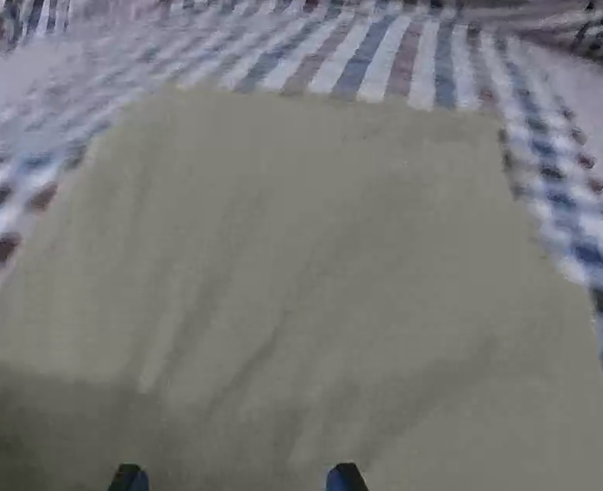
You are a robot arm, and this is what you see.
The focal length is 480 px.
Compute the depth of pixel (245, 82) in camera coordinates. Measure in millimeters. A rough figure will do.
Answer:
Somewhere near 485 mm.
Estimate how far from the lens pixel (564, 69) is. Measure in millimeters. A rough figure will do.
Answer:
It's about 673 mm away.
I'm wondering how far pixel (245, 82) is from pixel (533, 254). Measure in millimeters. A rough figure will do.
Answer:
About 351 mm.
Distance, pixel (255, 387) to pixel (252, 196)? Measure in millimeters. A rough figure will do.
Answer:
Roughly 131 mm in a straight line.
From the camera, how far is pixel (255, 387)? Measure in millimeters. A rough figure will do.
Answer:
Roughly 171 mm from the viewpoint.
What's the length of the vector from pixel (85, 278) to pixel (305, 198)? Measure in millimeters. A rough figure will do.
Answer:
Roughly 127 mm.
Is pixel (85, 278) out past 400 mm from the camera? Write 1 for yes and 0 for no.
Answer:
0
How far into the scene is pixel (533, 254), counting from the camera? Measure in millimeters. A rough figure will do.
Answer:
Looks like 239 mm.
